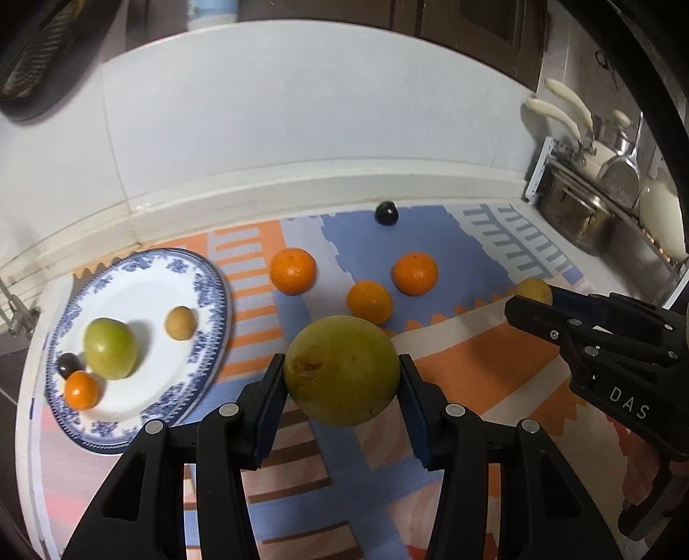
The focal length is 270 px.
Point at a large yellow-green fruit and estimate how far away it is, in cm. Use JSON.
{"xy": [342, 371], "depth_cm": 8.8}
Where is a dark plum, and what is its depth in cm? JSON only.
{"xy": [386, 213], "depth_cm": 30.1}
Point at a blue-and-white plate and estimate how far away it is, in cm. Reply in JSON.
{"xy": [207, 293], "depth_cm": 20.6}
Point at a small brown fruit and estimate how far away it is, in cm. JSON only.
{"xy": [181, 323], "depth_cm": 17.2}
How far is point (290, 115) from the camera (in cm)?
24.8
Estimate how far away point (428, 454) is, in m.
0.065
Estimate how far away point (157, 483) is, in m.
0.041
